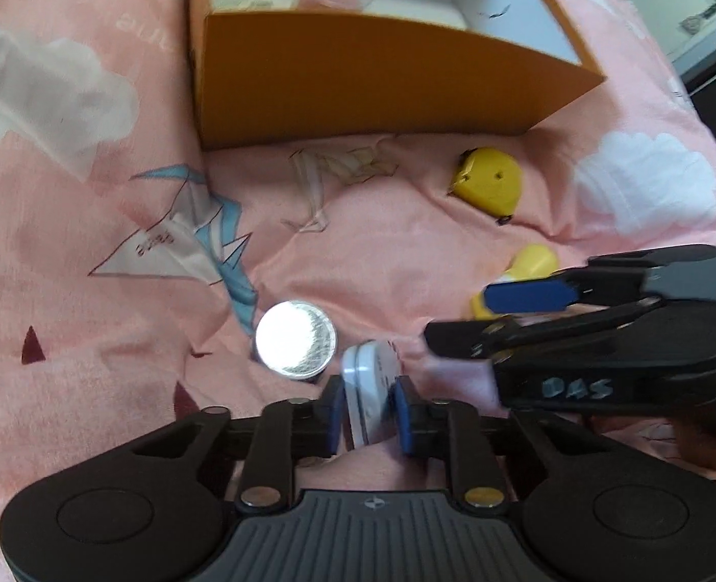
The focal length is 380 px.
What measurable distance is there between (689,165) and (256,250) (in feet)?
1.271

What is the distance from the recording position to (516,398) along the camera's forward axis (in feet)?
0.371

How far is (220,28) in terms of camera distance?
0.411 ft

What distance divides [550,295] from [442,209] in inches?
4.61

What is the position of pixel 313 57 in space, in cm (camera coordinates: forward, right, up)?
(16.6, -2.4, 11.8)

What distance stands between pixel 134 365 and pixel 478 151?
0.269 m

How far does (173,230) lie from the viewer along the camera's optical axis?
0.181 meters

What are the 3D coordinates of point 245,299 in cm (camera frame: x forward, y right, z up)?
(21.2, -6.5, -0.5)

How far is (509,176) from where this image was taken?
0.896ft

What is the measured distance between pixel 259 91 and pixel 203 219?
0.263 ft

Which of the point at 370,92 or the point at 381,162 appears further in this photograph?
the point at 381,162

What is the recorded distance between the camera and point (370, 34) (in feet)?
0.518

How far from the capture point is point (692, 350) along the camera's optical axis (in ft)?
0.248

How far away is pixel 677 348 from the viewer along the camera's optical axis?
79 mm

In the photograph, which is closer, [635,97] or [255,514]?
[255,514]

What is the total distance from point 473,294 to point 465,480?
194mm

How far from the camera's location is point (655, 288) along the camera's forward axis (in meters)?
0.115

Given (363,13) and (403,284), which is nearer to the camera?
(363,13)

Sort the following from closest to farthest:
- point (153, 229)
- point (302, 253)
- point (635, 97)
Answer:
point (153, 229)
point (302, 253)
point (635, 97)

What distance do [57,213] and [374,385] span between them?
0.465 feet

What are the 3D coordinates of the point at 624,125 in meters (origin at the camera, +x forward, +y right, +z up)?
(0.255, 0.238, 0.150)

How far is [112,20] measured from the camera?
0.147 meters

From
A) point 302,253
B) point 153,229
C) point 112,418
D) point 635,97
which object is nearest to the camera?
point 112,418
